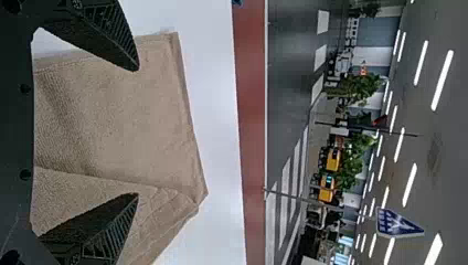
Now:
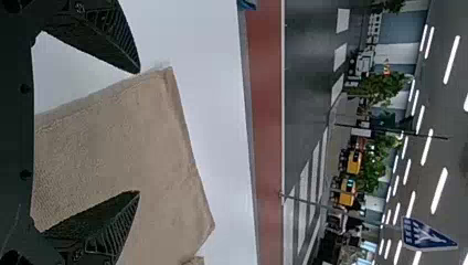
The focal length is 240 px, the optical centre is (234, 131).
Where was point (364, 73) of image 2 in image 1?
[343, 74]
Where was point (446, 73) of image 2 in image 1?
[416, 75]
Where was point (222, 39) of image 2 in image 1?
[217, 15]
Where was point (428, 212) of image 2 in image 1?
[400, 205]
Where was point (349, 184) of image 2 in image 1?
[328, 181]
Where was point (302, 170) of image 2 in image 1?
[284, 167]
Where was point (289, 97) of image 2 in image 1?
[272, 94]
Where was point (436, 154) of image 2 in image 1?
[407, 150]
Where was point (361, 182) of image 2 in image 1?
[340, 179]
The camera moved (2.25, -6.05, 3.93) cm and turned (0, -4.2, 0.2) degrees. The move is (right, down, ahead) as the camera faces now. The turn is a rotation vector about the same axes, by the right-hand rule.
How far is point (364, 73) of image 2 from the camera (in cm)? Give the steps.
Match in image 1: (343, 74)
Lens distortion: small
Corrected for the turn = (343, 74) rotated by (0, 4.2, -0.2) degrees = (365, 71)
Parallax in y = 71 - 73 = -2 px, too small to triangulate
Depth ≈ 857.4 cm
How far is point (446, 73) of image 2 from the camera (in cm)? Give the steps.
Match in image 1: (416, 75)
Lens distortion: small
Corrected for the turn = (416, 75) rotated by (0, 4.2, -0.2) degrees = (445, 71)
Parallax in y = 71 - 73 = -2 px, too small to triangulate
Depth ≈ 661.3 cm
